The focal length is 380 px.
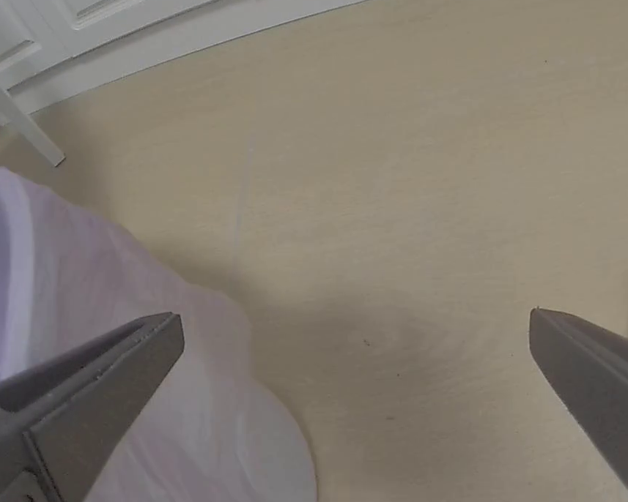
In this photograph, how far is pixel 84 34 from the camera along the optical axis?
22.42 inches

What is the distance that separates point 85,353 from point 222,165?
39.5 centimetres

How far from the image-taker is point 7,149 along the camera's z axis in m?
0.721

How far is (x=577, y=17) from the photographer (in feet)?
1.170

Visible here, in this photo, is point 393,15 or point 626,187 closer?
point 626,187

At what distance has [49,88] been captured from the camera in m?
0.697

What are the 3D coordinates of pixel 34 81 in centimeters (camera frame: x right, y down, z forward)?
(-62.9, -32.3, 67.8)

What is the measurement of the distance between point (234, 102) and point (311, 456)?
1.420 ft

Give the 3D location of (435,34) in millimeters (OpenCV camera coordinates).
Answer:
(162, -279, 429)

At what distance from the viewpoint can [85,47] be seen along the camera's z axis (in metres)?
0.597

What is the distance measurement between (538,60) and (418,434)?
0.396m

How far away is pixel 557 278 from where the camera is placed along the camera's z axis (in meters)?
0.263

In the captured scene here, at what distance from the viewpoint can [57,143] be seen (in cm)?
63.5

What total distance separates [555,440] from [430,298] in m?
0.135

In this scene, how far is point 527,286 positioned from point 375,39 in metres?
0.384

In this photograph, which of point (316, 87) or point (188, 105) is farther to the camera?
point (188, 105)

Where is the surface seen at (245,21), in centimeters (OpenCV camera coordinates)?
(-12.7, -38.2, 56.7)

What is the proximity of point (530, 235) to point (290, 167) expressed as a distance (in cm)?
25.0

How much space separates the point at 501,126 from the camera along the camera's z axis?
33.5cm

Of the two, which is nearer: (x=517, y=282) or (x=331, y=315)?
(x=517, y=282)

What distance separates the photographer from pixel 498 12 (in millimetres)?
409

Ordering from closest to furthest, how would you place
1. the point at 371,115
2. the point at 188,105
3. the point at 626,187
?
1. the point at 626,187
2. the point at 371,115
3. the point at 188,105

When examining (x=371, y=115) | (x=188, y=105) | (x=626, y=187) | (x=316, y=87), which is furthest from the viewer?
(x=188, y=105)
